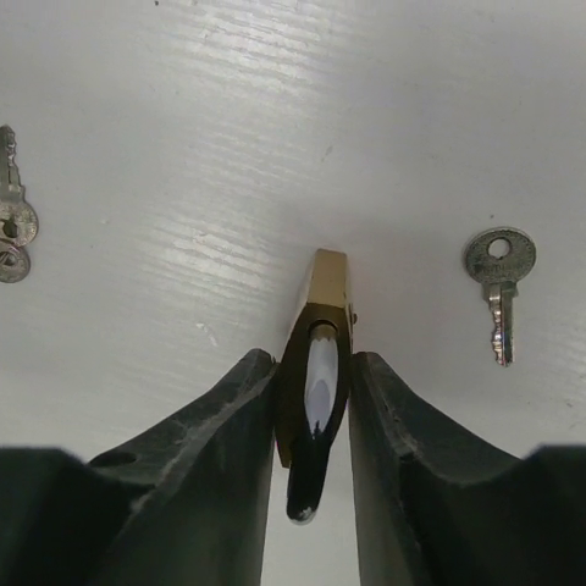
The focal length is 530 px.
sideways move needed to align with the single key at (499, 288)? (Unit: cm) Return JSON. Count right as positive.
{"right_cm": 5.5}

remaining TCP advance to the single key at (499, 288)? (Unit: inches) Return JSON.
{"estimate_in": 0.7}

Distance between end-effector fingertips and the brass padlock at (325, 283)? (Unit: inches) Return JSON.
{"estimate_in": 1.1}

